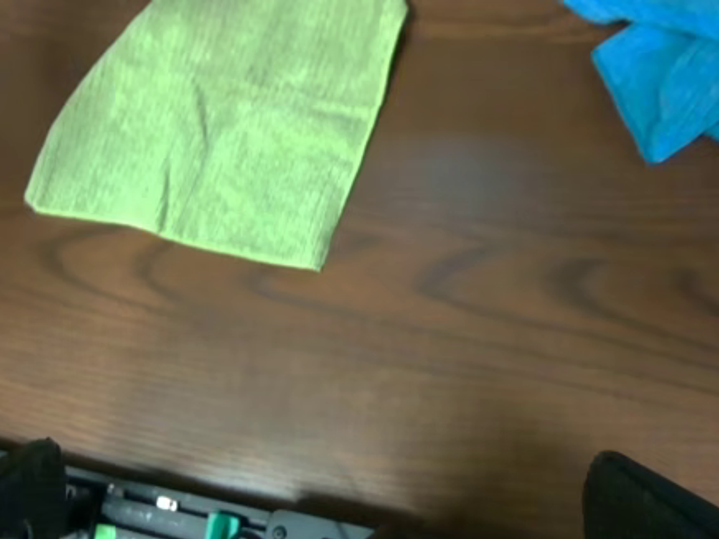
Determine the left-right offset of the blue cloth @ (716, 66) from the fingertips. Round it. Use a full sentence.

The side offset from the fingertips to the blue cloth works out to 11 inches right.

tcp to the blue cloth along the approach axis, how far
Round it. Use a full sentence.

Depth-wise, along the approach, the blue cloth lies in front of the fingers by 13 inches.

Is moving up or moving down in the wrist cam view what aims the gripper at the blue cloth? Use a full sentence.

In my own camera frame, to point at the blue cloth I have to go up.

